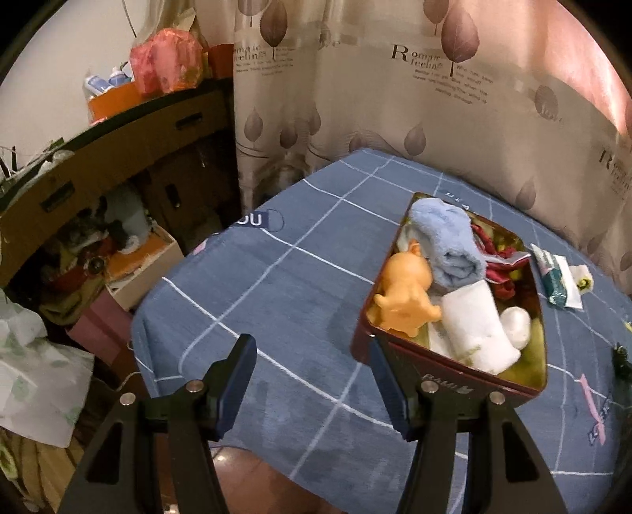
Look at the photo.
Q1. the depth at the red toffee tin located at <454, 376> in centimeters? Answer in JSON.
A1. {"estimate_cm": 14.0}

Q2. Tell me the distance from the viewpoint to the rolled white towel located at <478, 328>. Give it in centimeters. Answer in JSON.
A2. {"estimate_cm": 15.7}

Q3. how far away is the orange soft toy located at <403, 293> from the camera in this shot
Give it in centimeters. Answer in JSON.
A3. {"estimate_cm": 17.7}

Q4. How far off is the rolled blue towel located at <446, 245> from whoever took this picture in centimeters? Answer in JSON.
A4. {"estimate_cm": 17.4}

